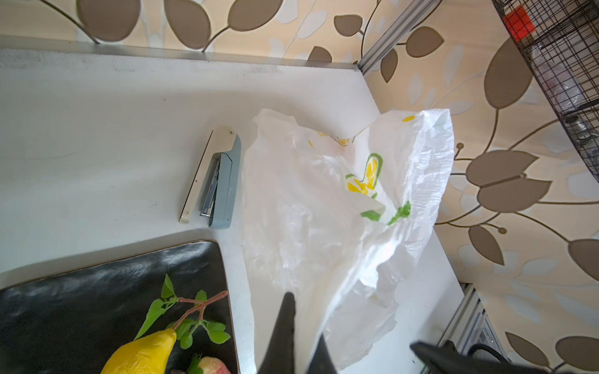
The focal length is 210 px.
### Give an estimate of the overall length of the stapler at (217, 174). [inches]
Somewhere around 5.1 in.

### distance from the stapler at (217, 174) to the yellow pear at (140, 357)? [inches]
I'd say 8.1 in.

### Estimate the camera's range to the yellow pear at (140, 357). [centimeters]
I'd say 19.9 cm.

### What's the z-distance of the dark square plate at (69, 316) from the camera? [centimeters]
Somewhere near 21.2 cm.

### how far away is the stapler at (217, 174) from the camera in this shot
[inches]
Depth: 12.2 in.

